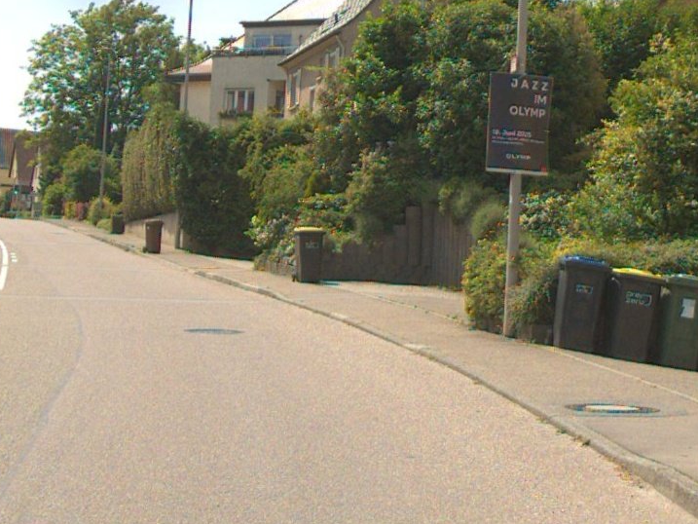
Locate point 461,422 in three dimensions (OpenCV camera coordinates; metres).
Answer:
(0.90, 1.21, 12.46)

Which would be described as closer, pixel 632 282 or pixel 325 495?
pixel 325 495

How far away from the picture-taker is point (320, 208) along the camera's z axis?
3558 centimetres

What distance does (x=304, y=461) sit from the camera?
34.4 feet

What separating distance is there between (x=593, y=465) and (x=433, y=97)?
910 inches

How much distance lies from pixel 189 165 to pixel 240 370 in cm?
3287

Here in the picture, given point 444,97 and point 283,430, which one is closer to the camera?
point 283,430

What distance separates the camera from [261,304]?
91.2ft

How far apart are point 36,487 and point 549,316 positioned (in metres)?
11.1

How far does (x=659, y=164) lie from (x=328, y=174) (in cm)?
1609

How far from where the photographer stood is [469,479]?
31.6 ft

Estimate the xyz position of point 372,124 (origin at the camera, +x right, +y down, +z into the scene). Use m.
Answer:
(0.52, -2.89, 34.54)

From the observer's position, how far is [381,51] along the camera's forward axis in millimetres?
34754

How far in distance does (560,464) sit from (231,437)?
2.51 meters

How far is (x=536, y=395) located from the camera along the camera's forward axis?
14007mm

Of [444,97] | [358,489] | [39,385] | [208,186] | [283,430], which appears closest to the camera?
[358,489]

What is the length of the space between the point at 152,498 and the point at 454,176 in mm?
24255

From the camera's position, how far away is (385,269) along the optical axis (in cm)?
3363

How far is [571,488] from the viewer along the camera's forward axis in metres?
9.39

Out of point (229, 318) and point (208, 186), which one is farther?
point (208, 186)

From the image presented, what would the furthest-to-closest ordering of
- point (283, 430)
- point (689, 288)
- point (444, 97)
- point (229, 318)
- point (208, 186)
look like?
point (208, 186) → point (444, 97) → point (229, 318) → point (689, 288) → point (283, 430)

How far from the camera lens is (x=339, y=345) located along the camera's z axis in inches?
781

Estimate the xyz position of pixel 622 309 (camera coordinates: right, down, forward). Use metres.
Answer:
(3.27, 0.54, 18.71)
